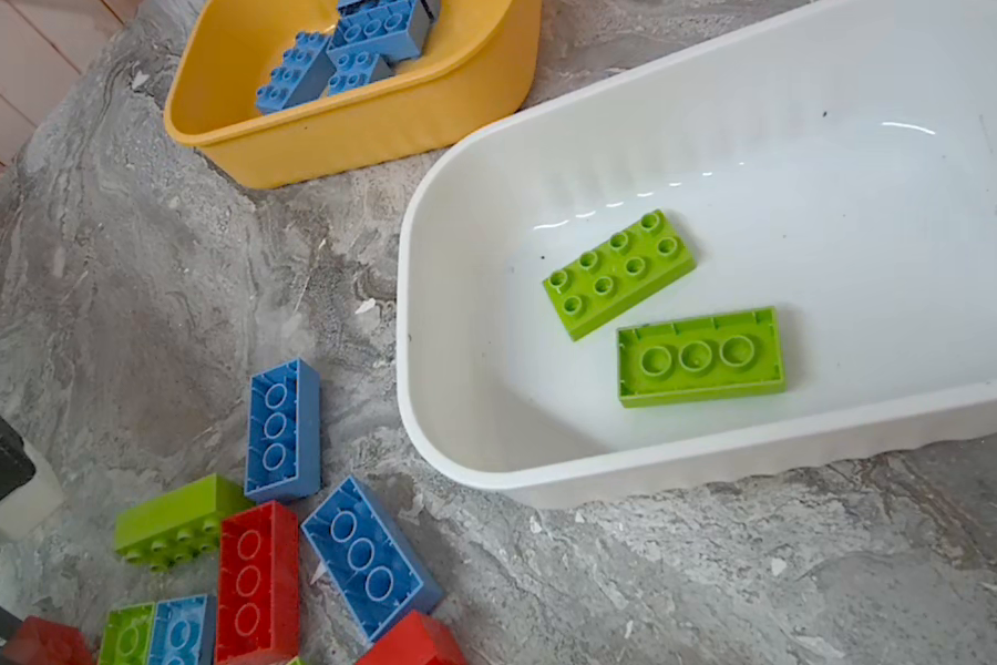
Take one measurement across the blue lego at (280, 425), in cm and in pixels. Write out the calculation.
Actual size ≈ 7.1 cm
Opposite edges: (278, 366), (283, 500)
Size in the image = √((283 - 278)² + (500 - 366)²) = 134 px
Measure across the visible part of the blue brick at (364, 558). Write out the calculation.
Actual size ≈ 3.6 cm
Opposite edges: (331, 578), (402, 536)
Size in the image = √((402 - 331)² + (578 - 536)²) = 82 px
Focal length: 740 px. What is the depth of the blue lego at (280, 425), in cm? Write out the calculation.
Distance = focal length · actual size / size in the image = 740 · 7.1 / 134 = 39.2 cm
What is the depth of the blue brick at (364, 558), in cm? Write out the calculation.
Distance = focal length · actual size / size in the image = 740 · 3.6 / 82 = 32.5 cm
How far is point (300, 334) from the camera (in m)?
0.427
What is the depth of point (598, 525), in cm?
30.4
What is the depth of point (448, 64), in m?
0.377
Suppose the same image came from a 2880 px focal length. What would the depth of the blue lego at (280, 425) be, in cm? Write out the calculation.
Distance = focal length · actual size / size in the image = 2880 · 7.1 / 134 = 152.6 cm
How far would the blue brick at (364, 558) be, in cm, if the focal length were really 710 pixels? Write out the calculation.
Distance = focal length · actual size / size in the image = 710 · 3.6 / 82 = 31.2 cm
